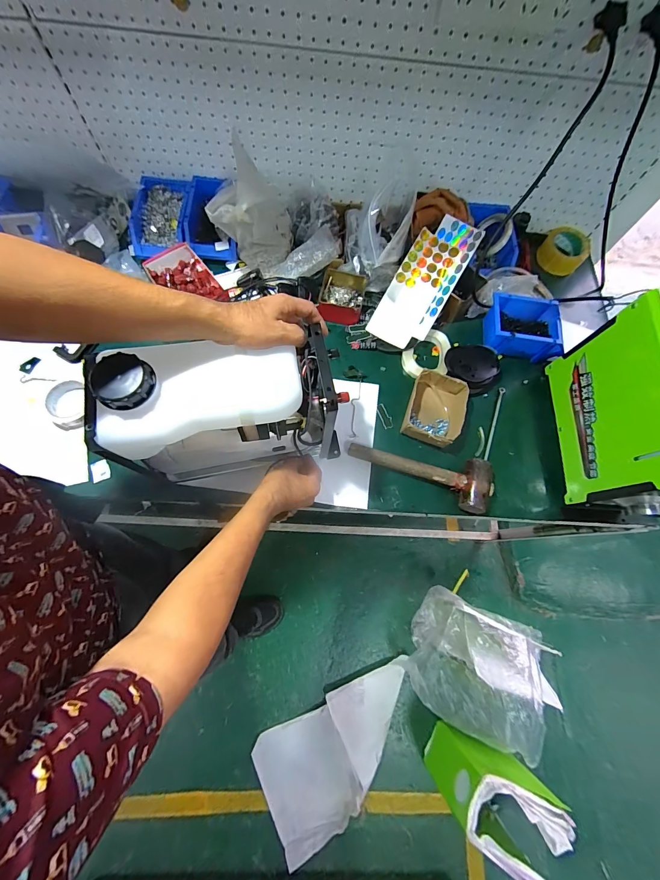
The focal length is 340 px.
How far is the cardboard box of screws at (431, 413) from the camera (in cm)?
69.5
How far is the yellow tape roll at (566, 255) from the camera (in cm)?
87.1
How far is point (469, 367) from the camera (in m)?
0.718
